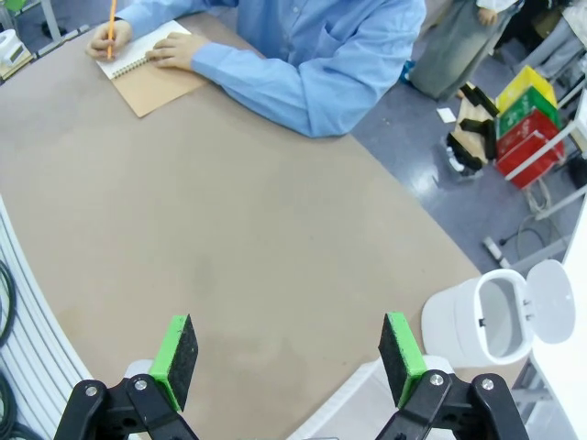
In camera coordinates, the surface at 397,124 has a depth of 73 inches.
The estimated depth of the surface at 51,308 from the camera is 15 inches.
The camera depth at the surface at 461,189 is 71 inches.
Of the surface at 497,107 and the surface at 59,95, the one with the larger depth is the surface at 497,107.
For the surface at 86,62 versus the surface at 210,367, closer to the camera is the surface at 210,367.
The direct distance between the surface at 59,95 and the surface at 86,62 works out to 4 inches.
